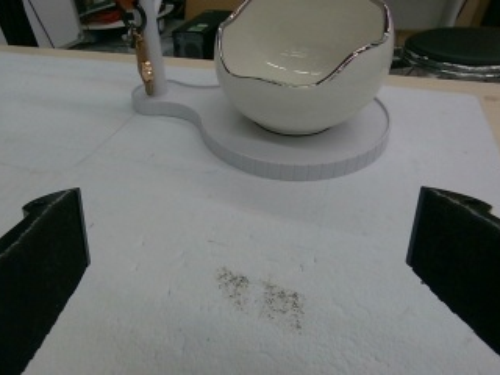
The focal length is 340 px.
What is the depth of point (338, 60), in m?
0.291
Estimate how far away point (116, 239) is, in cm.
22.5
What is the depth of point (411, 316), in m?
0.172
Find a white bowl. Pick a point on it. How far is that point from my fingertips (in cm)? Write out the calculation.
Where the fingertips would meet: pixel (237, 206), depth ≈ 11.2 cm
White bowl: pixel (303, 50), depth ≈ 30.6 cm
Forward = object depth − fingertip depth = 30.6 − 11.2 = 19.4 cm
Right of the fingertips ≈ 7.5 cm
Down from the fingertips ≈ -13.0 cm
Straight-line distance = √(forward² + right² + down²) = √(19.4² + 7.5² + (-13.0)²) = 24.5 cm
